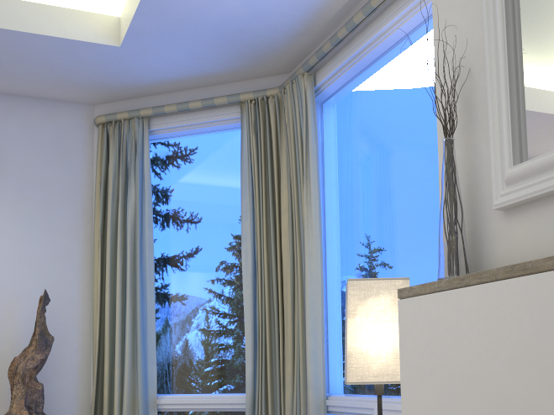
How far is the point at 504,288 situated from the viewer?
151cm

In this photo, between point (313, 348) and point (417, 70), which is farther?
point (313, 348)

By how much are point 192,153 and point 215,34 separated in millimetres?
849

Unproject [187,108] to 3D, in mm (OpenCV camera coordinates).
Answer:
(-481, -529, 4142)

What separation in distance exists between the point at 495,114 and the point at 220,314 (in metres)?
2.53

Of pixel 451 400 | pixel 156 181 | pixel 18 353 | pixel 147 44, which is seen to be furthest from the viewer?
pixel 156 181

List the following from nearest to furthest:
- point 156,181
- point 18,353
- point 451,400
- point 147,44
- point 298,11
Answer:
point 451,400, point 298,11, point 147,44, point 18,353, point 156,181

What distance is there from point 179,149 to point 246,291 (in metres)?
0.97

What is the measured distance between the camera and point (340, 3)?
3.31 meters

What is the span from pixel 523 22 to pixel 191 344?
279 centimetres

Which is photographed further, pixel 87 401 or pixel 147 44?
pixel 87 401

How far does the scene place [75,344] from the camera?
13.6 ft

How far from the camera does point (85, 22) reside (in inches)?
145

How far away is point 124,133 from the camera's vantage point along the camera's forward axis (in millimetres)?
4280

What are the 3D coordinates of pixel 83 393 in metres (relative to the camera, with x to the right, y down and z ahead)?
(-1.08, 1.03, 4.08)

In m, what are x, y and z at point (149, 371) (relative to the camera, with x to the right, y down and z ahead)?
(-0.69, 0.88, 3.97)

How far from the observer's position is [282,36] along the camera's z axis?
3618mm

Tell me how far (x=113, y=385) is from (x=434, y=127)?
2279 mm

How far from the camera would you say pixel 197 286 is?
13.4 ft

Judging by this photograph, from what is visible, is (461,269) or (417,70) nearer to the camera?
(461,269)

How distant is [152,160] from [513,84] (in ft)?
9.64

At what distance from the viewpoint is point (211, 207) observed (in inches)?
163

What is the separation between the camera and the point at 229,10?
3368mm
